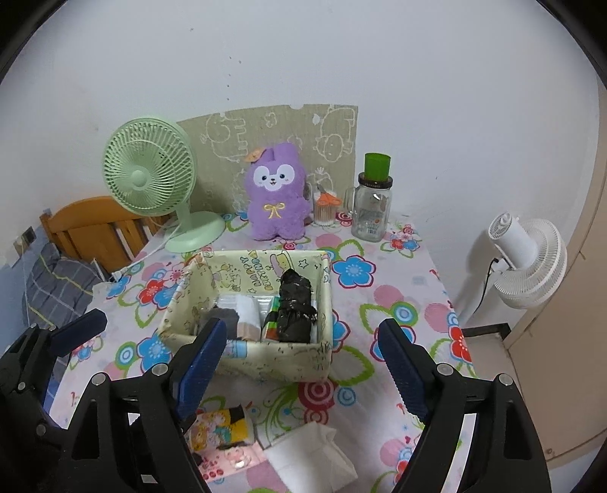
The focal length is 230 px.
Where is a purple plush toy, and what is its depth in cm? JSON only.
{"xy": [275, 180], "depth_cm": 48.1}
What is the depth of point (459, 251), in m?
0.663
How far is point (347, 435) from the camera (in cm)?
21.5
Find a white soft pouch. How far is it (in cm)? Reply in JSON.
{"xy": [306, 457], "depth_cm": 18.4}
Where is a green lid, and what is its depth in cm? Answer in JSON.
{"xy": [376, 163], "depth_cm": 40.7}
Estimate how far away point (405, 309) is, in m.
0.358
